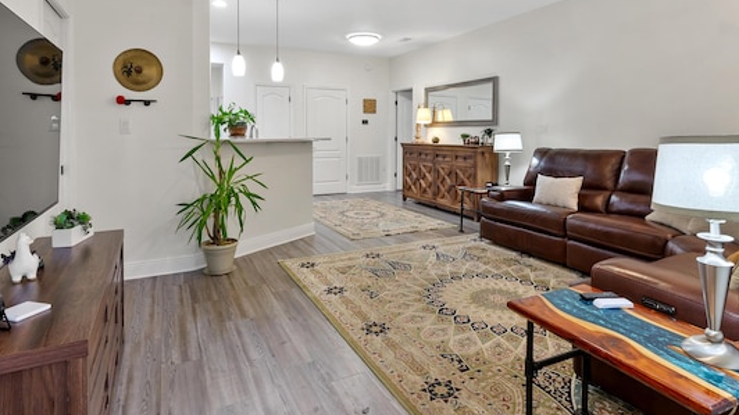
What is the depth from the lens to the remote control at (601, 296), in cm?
169.9
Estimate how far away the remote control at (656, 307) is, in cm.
169.7
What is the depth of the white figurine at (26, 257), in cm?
154.4
